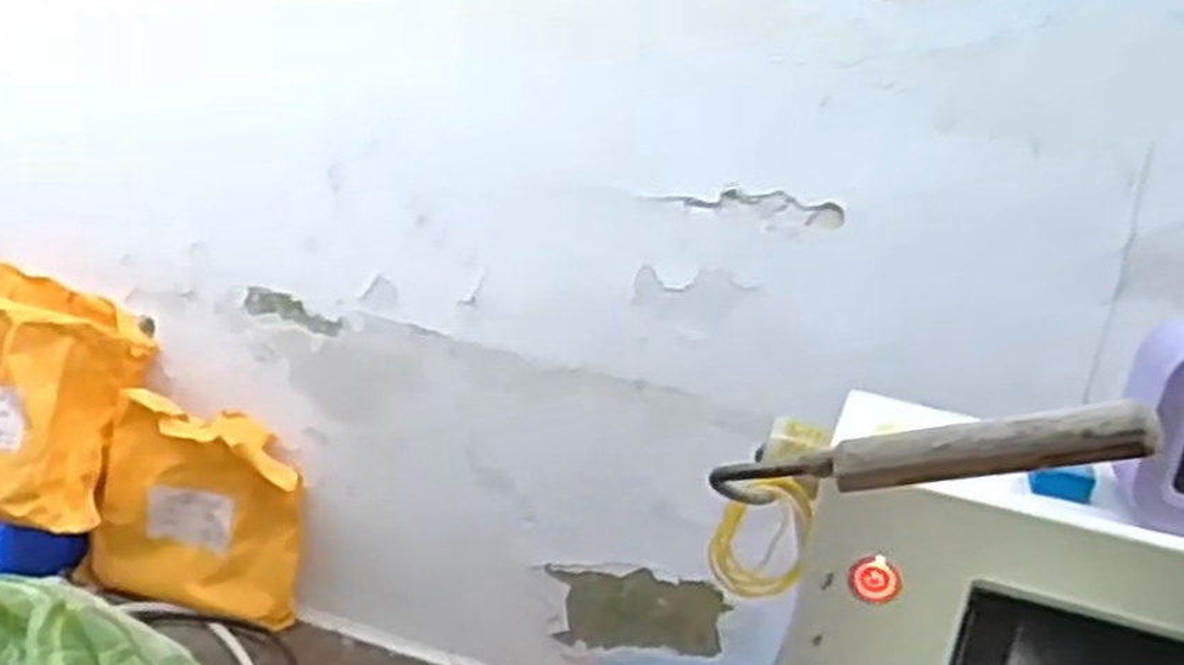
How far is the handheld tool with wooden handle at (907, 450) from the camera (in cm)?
35.8
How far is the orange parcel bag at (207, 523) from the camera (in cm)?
89.0
